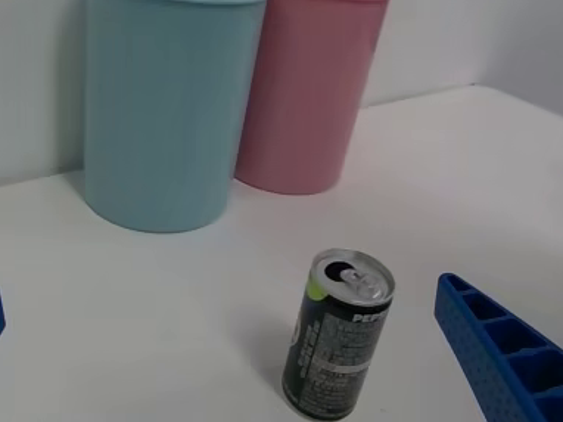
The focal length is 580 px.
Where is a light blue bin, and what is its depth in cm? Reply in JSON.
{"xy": [168, 73], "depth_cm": 47.3}
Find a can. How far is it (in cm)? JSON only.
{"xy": [344, 309], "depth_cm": 33.9}
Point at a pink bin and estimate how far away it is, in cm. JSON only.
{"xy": [319, 43], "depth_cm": 56.0}
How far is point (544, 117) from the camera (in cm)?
97.3
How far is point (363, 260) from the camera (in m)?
0.373
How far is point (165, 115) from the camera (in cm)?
49.2
